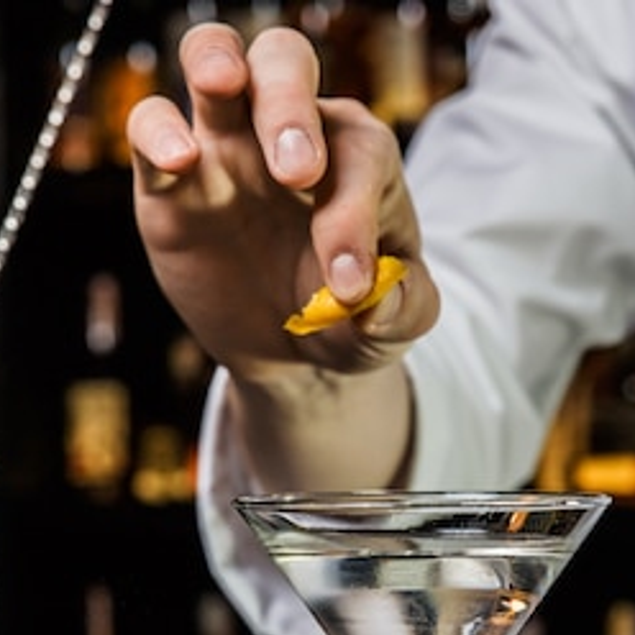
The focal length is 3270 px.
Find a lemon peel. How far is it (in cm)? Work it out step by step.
Position in the image: (341, 311)
Edges: (288, 331), (408, 267)
Apparent size = √((408 - 288)² + (331 - 267)²) = 136 px
Real size ≈ 4.6 cm
Distance = focal length · real size / apparent size = 3270 · 4.6 / 136 = 110.6 cm
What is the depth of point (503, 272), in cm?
160.5
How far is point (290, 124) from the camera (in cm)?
108.8
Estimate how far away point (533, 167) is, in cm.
160.3
